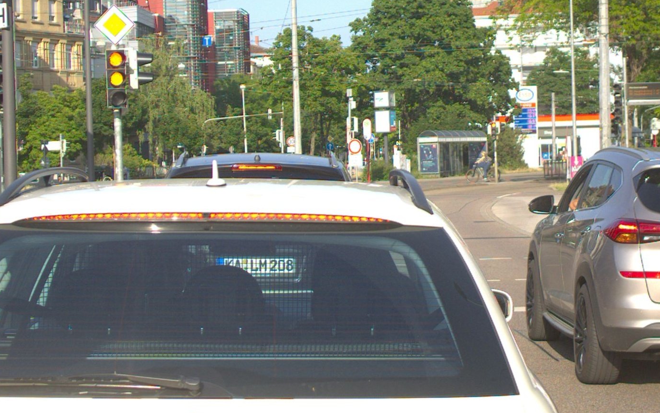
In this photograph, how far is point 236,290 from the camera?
3497 mm

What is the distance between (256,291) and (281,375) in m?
0.21

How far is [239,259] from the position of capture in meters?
3.63

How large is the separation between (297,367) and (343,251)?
1.02ft

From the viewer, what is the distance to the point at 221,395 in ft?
10.8

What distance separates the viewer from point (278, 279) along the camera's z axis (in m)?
3.59

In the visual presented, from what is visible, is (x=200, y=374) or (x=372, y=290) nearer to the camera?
(x=200, y=374)

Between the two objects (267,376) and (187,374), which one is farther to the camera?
(267,376)

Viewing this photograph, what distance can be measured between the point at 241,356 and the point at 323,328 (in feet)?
0.76

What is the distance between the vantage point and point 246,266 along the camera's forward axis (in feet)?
12.1

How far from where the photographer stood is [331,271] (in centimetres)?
364

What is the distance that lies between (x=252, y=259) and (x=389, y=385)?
1.60 feet

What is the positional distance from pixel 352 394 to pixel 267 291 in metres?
0.36

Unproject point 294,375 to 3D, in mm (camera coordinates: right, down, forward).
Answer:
(-79, 371, 3608)

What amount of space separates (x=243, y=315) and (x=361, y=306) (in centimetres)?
73

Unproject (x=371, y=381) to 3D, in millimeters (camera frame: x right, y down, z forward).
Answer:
(90, 379, 3576)

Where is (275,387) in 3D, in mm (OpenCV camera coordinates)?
(-110, 365, 3310)

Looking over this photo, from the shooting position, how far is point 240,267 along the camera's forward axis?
365 cm

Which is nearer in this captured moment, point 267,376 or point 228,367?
point 228,367

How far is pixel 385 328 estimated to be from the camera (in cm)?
351

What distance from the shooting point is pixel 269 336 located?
137 inches
